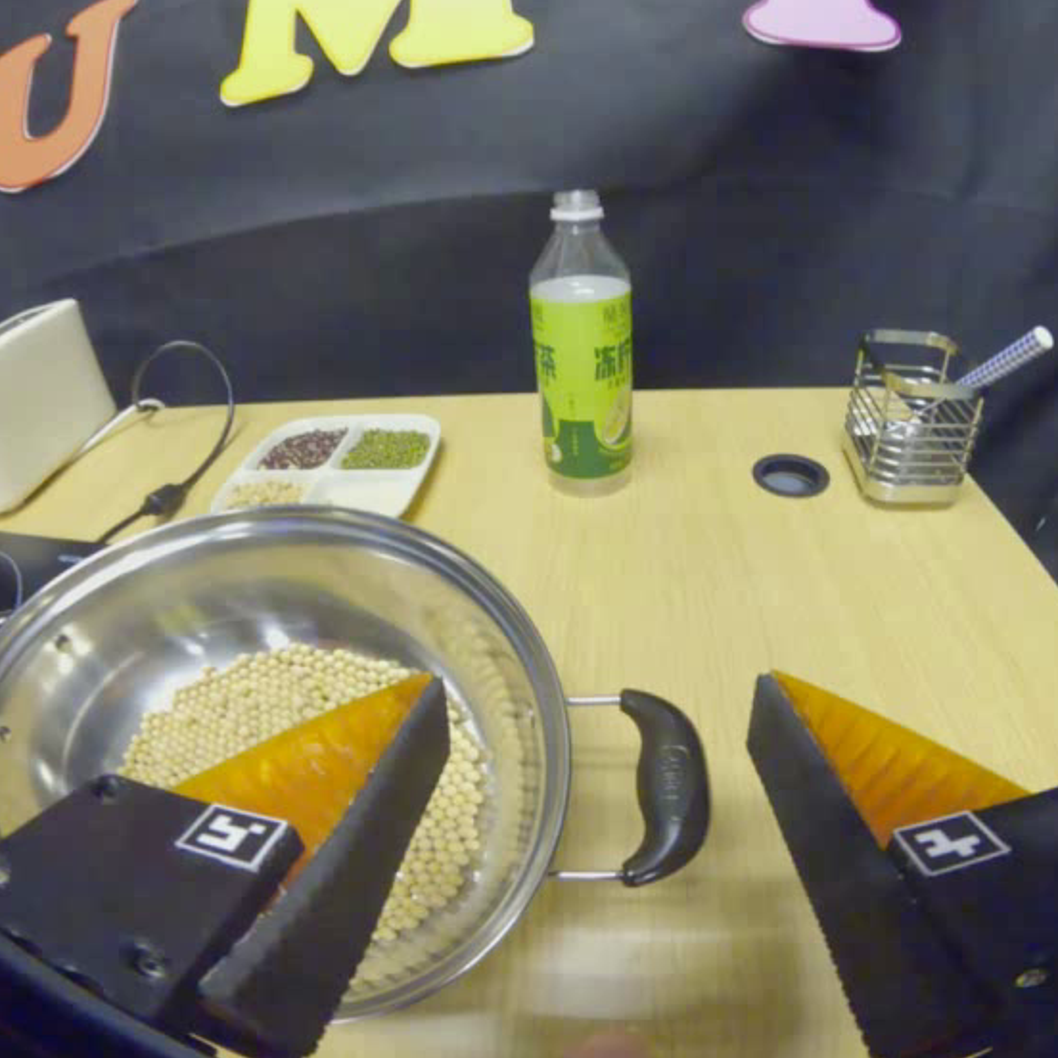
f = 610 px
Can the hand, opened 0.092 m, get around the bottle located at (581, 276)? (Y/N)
Y

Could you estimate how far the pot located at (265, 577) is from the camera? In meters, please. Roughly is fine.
0.26 m, roughly.

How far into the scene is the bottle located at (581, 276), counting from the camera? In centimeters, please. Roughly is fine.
Somewhere near 34 cm.

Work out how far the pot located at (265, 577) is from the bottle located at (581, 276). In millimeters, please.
They're about 250 mm apart.

